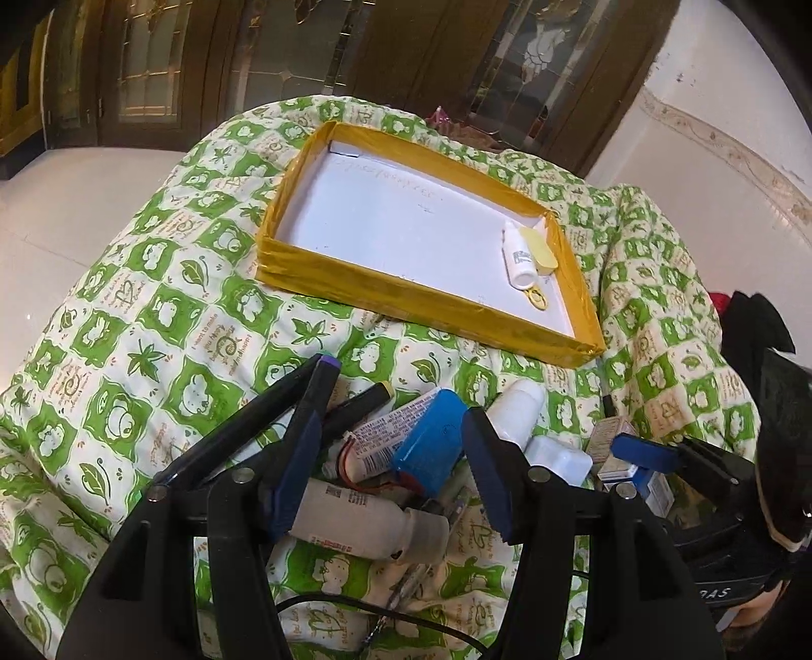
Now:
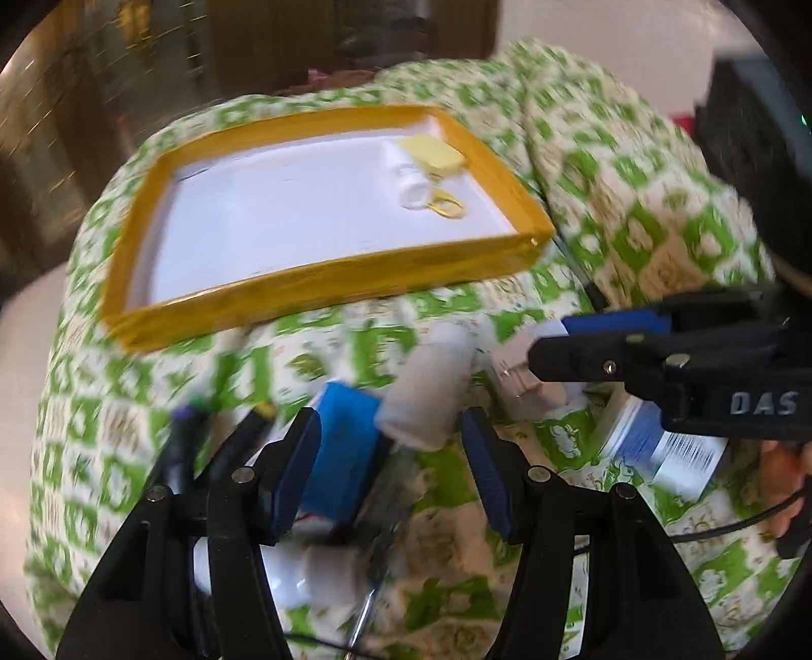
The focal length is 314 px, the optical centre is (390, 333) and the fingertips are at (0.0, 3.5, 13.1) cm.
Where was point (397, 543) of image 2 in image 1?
[456, 524]
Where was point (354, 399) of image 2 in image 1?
[459, 409]
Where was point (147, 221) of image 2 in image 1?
[303, 171]
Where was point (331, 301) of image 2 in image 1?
[451, 329]
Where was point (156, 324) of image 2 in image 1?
[309, 272]
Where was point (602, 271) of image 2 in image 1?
[619, 390]
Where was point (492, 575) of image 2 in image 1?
[509, 567]
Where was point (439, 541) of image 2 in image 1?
[482, 532]
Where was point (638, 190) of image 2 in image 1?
[669, 346]
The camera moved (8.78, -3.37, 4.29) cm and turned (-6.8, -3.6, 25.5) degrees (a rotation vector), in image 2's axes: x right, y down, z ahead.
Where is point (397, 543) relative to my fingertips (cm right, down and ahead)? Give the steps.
Same point in image 1: (456, 524)
Lens distortion: too large to triangulate
Estimated depth: about 12.4 cm
Right of the camera: about 0.3 cm
Down from the camera: about 10.0 cm
From the fingertips = (right, down, depth) - fingertips = (0.3, 10.0, 12.4) - (0.0, 3.5, 13.1) = (0.3, 6.5, -0.7) cm
Between the fingers? no
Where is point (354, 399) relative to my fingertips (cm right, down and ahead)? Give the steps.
Same point in image 1: (459, 409)
Lens distortion: small
Without the rotation = (459, 409) rotated by (6.8, 3.6, -25.5) degrees = (496, 331)
Disparity in x = 496 - 354 = 142 px
Pixels from centre = 496 - 390 = 106 px
Depth = (focal length * move right - pixels from centre * move ahead) / disparity = (314 * 8.78 - 106 * 4.29) / 142 = (2756.92 - 454.74) / 142 = 2302.18 / 142 = 16.2 cm
Right of the camera = (x - centre x) * depth / focal length = (354 - 390) * 16.2 / 314 = -1.9 cm
Down from the camera = (y - centre y) * depth / focal length = (399 - 333) * 16.2 / 314 = 3.4 cm
From the fingertips = (right, down, depth) - fingertips = (-1.9, 3.4, 16.2) - (0.0, 3.5, 13.1) = (-1.9, -0.1, 3.1) cm
Between the fingers? no
